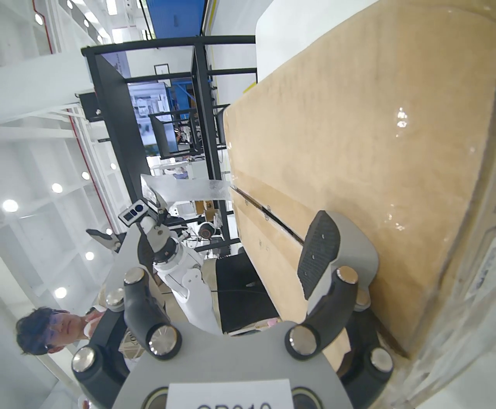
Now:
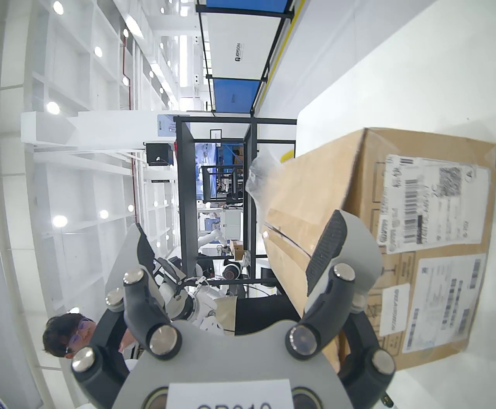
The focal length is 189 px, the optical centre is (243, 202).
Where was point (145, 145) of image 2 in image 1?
[79, 96]
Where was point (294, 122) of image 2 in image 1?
[252, 40]
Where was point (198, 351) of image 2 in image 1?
on the gripper
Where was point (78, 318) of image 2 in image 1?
[48, 312]
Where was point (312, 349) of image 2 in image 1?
on the gripper
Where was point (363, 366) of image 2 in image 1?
on the gripper
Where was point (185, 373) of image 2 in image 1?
on the gripper
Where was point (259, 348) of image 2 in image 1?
on the gripper
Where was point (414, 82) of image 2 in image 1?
out of view
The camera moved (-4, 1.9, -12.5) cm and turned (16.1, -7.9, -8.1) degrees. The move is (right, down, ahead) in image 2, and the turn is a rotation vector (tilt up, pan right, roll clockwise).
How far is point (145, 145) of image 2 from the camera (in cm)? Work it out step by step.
Match in image 1: (79, 96)
Lens distortion: too large to triangulate
Depth by eye ~ 377.8 cm
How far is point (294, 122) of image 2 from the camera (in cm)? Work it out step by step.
Match in image 1: (252, 40)
Lens distortion: too large to triangulate
Depth by eye ~ 89.0 cm
